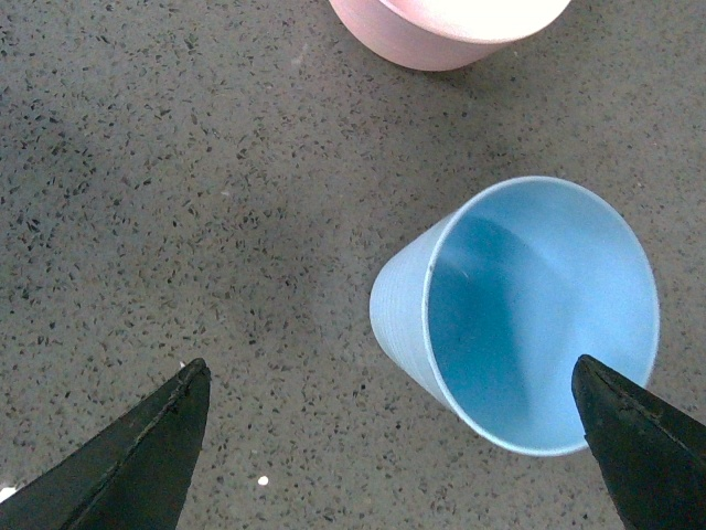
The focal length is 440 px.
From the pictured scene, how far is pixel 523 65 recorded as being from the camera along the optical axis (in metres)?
0.232

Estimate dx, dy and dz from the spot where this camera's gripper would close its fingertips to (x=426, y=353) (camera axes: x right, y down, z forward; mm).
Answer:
(10, -2, 10)

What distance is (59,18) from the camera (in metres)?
0.170

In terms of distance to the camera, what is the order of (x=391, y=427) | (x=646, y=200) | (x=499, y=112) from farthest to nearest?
(x=646, y=200), (x=499, y=112), (x=391, y=427)

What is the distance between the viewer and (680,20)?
270 mm

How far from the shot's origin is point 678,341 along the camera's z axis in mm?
245

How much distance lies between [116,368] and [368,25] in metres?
0.170

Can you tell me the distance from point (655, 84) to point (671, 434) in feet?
0.866

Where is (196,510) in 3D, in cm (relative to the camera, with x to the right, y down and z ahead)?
(-6.0, 9.2, 16.7)

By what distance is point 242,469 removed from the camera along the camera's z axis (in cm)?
17.3

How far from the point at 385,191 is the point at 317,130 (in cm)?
4.1

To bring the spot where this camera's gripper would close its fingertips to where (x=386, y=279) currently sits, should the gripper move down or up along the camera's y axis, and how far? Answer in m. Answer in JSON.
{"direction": "up", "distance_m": 0.019}

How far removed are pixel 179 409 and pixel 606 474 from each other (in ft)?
0.284

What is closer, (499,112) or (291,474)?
(291,474)

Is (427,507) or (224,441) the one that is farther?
(427,507)

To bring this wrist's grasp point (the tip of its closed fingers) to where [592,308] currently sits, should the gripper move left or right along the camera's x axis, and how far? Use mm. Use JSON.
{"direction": "right", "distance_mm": 72}

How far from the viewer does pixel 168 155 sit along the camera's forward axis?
0.177 metres

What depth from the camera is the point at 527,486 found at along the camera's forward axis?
209 millimetres

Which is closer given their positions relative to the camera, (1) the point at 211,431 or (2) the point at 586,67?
(1) the point at 211,431

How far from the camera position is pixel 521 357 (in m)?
0.164

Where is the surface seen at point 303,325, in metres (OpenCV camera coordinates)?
(-0.021, 0.023, 0.186)

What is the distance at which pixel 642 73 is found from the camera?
10.11 inches

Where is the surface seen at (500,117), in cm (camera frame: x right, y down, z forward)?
(7.5, -7.8, 22.4)

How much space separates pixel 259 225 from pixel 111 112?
2.85 inches

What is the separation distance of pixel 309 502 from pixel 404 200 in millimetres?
137

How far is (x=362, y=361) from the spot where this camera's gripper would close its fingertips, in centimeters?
9.3

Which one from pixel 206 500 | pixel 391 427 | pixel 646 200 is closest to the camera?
pixel 206 500
